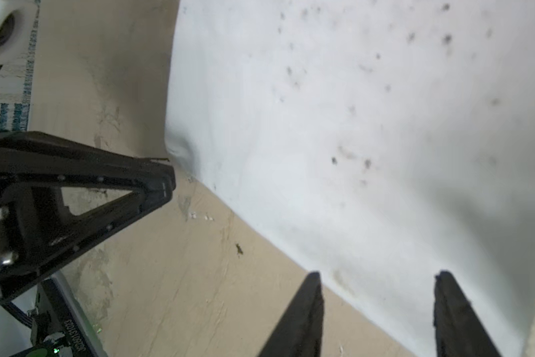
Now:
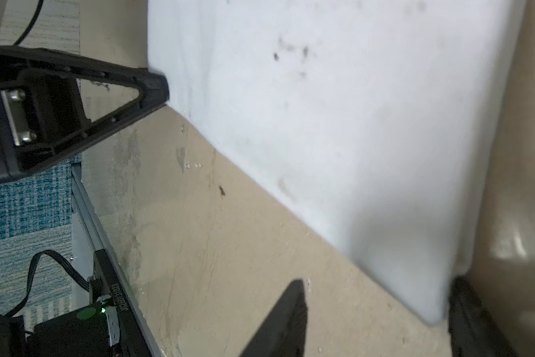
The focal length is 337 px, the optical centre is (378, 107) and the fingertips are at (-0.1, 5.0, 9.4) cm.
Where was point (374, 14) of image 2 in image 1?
[443, 151]
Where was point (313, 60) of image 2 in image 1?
[375, 172]
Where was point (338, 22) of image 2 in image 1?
[404, 147]
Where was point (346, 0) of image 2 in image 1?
[415, 132]
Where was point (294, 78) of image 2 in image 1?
[353, 183]
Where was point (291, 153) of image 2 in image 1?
[347, 248]
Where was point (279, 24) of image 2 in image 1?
[340, 133]
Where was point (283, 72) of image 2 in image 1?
[341, 175]
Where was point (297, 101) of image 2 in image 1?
[356, 204]
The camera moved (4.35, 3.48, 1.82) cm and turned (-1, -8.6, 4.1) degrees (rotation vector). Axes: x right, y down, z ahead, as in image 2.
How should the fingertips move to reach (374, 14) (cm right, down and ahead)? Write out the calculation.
In image 1: (443, 151)
Lens distortion: small
With the camera's turn undone = (443, 151) rotated by (1, 8.6, -4.1) degrees = (500, 140)
Parallax in x = 500 − 374 = 126 px
Pixels from centre = 500 − 378 = 122 px
Depth = (focal length × move right − pixels from centre × move ahead) / parallax = (337 × 4.35 − 122 × 1.82) / 126 = (1465.95 − 222.04) / 126 = 1243.91 / 126 = 9.9 cm
Right of the camera = (x − centre x) × depth / focal length = (374 − 378) × 9.9 / 337 = -0.1 cm
Down from the camera = (y − centre y) × depth / focal length = (14 − 107) × 9.9 / 337 = -2.7 cm
From the fingertips = (right, down, depth) − fingertips = (-0.1, -2.7, 9.9) − (-0.1, 5.0, 9.4) = (0.0, -7.7, 0.5) cm
Would closing now pinch that exact spot? no
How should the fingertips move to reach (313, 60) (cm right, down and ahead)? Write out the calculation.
In image 1: (375, 172)
Lens distortion: small
With the camera's turn undone = (375, 172) rotated by (1, 8.6, -4.1) degrees = (430, 165)
Parallax in x = 430 − 313 = 117 px
Pixels from centre = 430 − 378 = 52 px
Depth = (focal length × move right − pixels from centre × move ahead) / parallax = (337 × 4.35 − 52 × 1.82) / 117 = (1465.95 − 94.64) / 117 = 1371.31 / 117 = 11.7 cm
Right of the camera = (x − centre x) × depth / focal length = (313 − 378) × 11.7 / 337 = -2.3 cm
Down from the camera = (y − centre y) × depth / focal length = (60 − 107) × 11.7 / 337 = -1.6 cm
From the fingertips = (right, down, depth) − fingertips = (-2.3, -1.6, 11.7) − (-0.1, 5.0, 9.4) = (-2.2, -6.6, 2.3) cm
Would closing now pinch that exact spot? no
